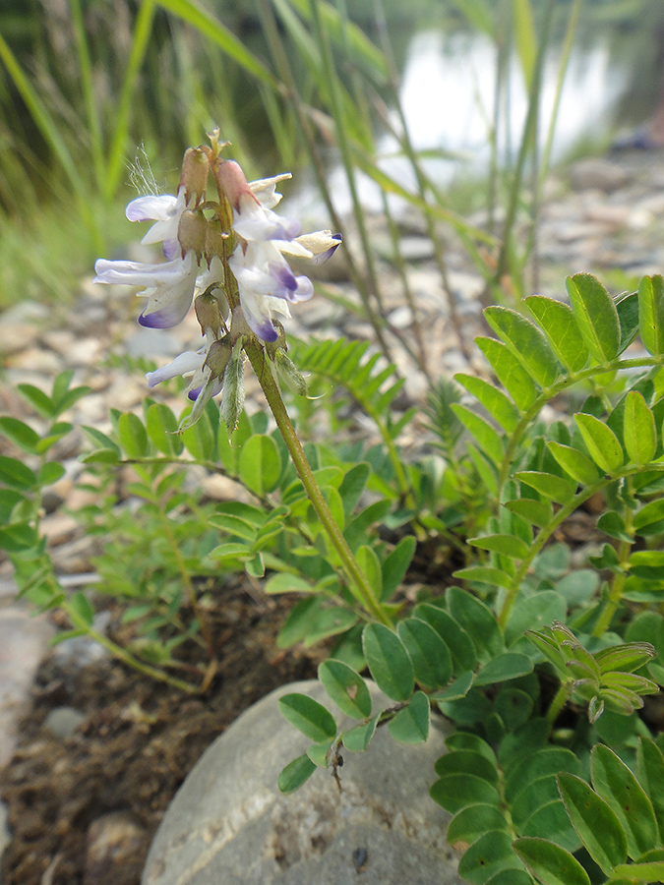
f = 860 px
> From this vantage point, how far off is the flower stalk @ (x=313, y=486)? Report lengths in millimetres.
139 mm
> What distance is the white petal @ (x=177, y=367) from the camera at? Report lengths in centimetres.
13.3 cm
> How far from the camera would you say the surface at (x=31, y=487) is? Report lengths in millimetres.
189 mm
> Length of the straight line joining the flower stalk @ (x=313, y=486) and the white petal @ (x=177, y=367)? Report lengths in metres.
0.029 m
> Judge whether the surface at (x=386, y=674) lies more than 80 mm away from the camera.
yes
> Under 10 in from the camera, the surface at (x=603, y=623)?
yes
